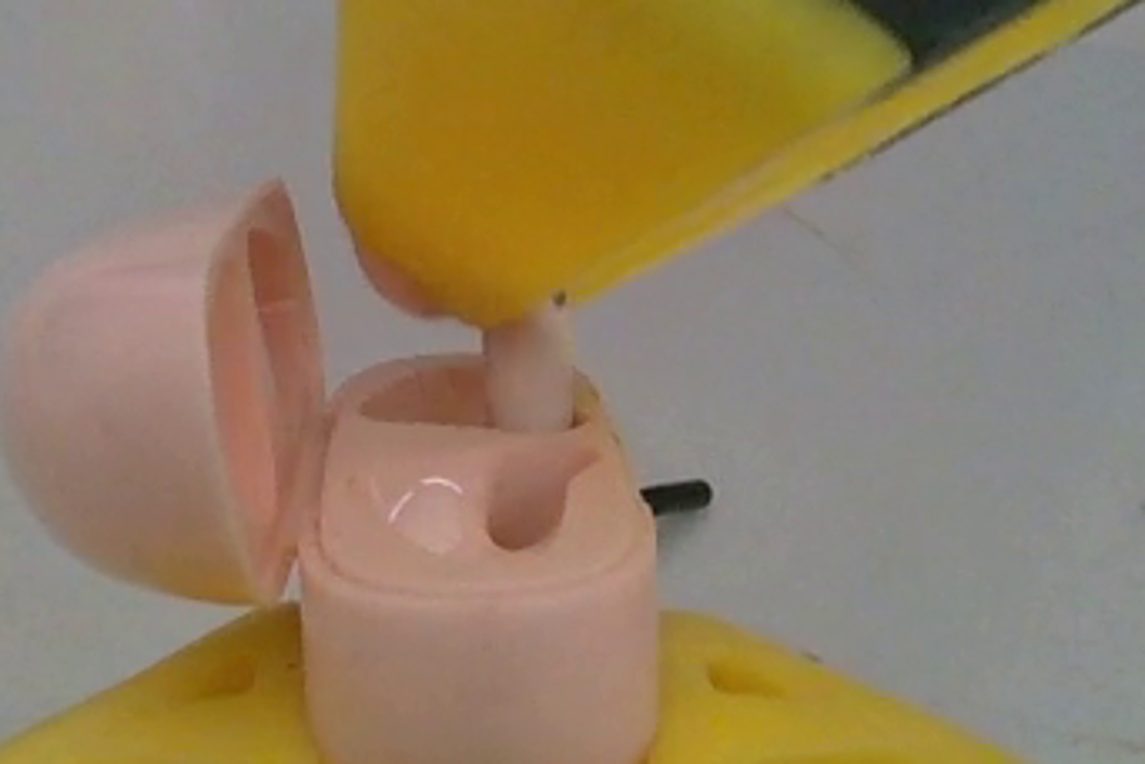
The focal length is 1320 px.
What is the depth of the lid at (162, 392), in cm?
7.6
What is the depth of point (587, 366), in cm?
30.9
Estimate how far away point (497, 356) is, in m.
0.09
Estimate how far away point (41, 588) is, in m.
0.26
